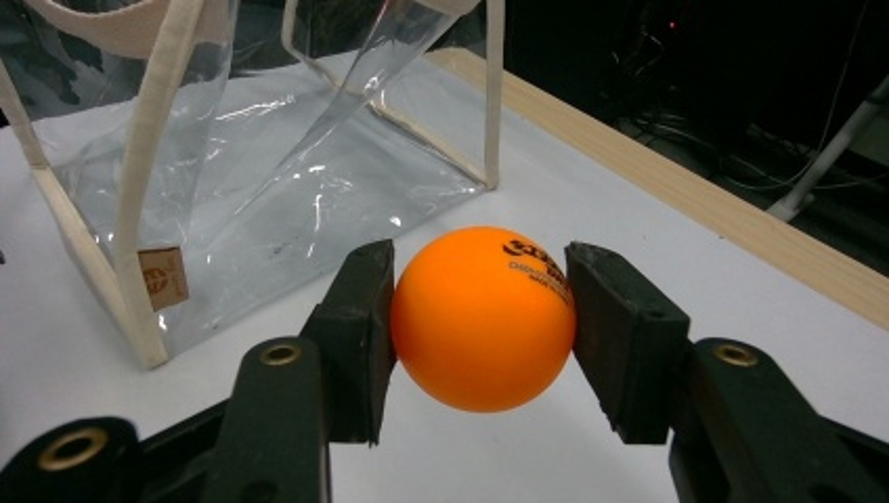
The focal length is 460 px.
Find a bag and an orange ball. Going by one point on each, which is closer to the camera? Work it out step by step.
Bag: pixel (250, 133), depth ~ 37.5 cm
Orange ball: pixel (483, 300), depth ~ 8.3 cm
Depths: 8.3 < 37.5
Answer: orange ball
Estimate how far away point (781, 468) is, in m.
0.047
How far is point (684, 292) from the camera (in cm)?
28.8
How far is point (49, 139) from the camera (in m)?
0.342
